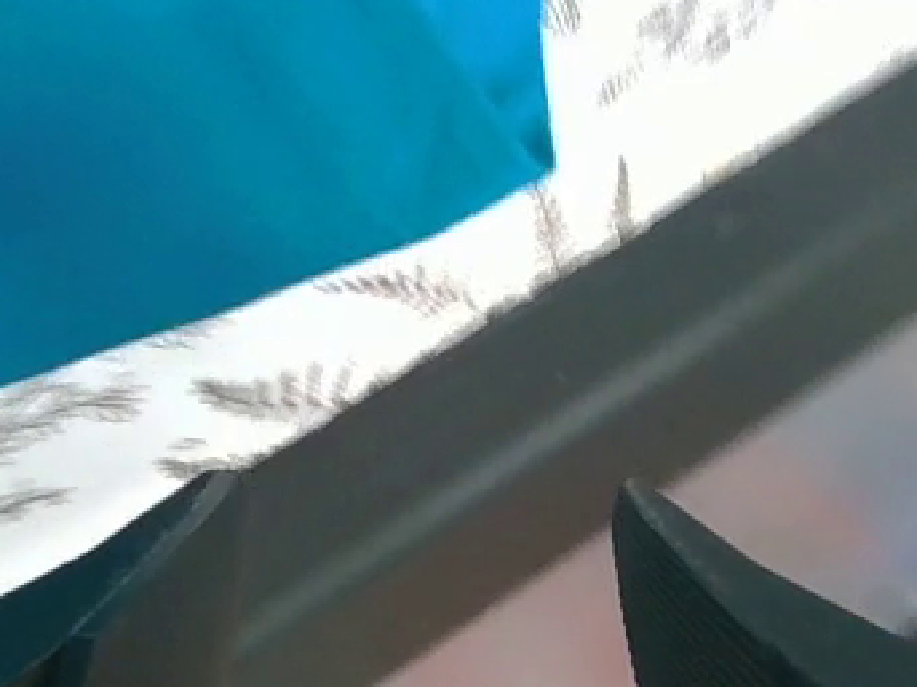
Query: After a 1 centimetre push forward along its pointing axis, is the end effector still shy of the teal fabric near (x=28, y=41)?
Result: yes
Query: I'm aiming for the teal fabric: left or right from here?
Result: left
